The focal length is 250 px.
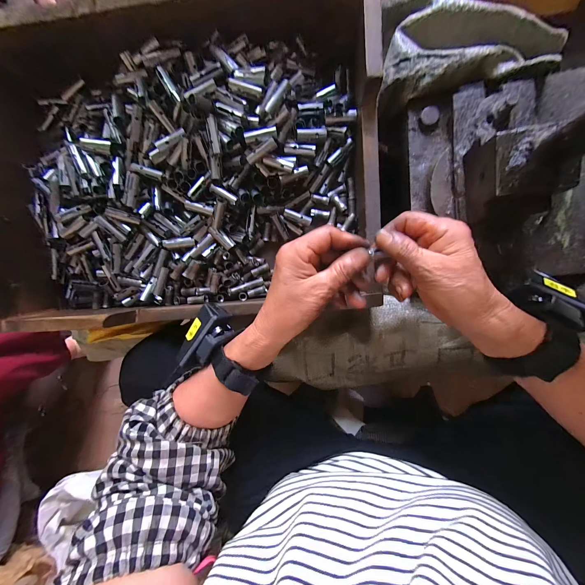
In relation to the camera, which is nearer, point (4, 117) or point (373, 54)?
point (373, 54)

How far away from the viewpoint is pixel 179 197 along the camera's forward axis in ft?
1.011

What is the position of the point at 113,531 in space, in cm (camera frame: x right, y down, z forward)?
(-14.3, 19.2, 20.2)

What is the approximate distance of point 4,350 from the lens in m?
0.610

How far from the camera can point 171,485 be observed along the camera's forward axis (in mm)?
241

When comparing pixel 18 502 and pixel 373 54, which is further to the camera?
pixel 18 502

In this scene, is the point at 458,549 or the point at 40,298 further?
the point at 40,298

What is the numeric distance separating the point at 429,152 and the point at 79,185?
0.408 m

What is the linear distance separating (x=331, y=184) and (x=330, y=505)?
0.351 m

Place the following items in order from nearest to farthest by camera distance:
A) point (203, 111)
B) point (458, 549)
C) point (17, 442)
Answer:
point (458, 549) → point (203, 111) → point (17, 442)

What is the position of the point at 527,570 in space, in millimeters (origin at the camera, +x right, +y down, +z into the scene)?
(162, 193, 174)

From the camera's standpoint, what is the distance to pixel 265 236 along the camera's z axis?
1.114 feet

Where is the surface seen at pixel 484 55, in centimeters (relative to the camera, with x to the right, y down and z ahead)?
(18.9, -23.3, 24.8)

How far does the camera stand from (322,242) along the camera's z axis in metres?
0.225

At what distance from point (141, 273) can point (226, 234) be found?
0.122 metres

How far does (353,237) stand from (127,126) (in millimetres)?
293

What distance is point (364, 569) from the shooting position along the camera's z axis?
18.8cm

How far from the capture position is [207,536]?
0.755 ft

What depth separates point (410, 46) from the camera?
270mm

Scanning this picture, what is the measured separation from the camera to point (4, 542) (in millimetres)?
701

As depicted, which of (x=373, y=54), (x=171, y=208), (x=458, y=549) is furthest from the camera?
(x=171, y=208)

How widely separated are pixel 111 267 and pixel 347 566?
1.262ft

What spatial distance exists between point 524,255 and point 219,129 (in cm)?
35.7
